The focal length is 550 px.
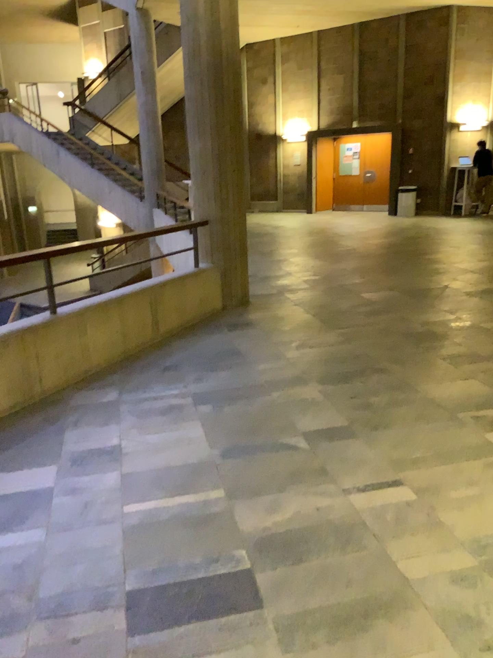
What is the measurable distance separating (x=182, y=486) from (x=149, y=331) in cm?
221

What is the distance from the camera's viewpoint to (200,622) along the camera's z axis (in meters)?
1.76

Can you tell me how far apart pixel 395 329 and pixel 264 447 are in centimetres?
225

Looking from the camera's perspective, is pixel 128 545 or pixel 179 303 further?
pixel 179 303

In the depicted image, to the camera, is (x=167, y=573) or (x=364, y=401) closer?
(x=167, y=573)

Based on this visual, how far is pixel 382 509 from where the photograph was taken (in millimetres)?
2291

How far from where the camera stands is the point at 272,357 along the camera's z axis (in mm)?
4121

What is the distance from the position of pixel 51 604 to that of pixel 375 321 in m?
3.66

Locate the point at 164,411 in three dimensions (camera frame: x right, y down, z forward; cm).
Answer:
(-49, 54, 331)

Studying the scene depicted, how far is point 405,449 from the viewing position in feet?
9.02

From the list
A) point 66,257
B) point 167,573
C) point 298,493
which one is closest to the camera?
point 167,573

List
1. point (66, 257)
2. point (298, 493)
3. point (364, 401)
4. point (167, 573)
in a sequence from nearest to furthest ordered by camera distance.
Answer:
point (167, 573), point (298, 493), point (364, 401), point (66, 257)

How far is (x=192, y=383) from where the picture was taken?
12.2 ft

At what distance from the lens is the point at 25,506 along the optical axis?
2.41m

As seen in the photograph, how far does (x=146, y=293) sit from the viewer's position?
4504 millimetres

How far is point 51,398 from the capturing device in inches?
140

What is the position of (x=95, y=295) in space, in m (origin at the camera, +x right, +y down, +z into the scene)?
(-1.12, -0.19, 4.07)

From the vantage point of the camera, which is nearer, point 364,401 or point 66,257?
point 364,401

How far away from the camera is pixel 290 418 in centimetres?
314

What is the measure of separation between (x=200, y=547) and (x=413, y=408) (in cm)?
164

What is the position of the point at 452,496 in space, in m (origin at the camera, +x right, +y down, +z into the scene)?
(0.89, 0.75, 2.36)

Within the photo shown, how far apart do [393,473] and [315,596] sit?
0.86 metres

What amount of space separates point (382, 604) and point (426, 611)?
0.45ft
